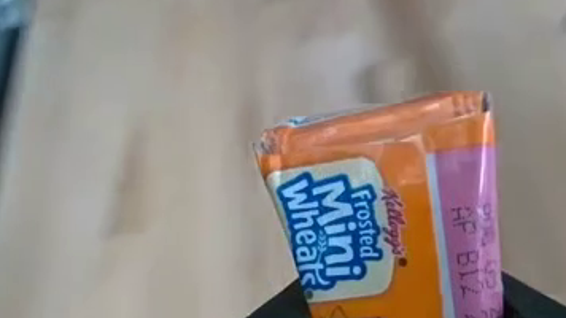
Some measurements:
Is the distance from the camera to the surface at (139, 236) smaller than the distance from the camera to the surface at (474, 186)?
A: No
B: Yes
A: No
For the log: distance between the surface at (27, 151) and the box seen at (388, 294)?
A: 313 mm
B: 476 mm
B: 476 mm
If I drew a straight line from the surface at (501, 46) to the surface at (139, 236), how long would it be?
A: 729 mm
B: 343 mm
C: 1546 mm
B: 343 mm
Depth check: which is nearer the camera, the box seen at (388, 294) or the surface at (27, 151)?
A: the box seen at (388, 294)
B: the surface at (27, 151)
A: the box seen at (388, 294)
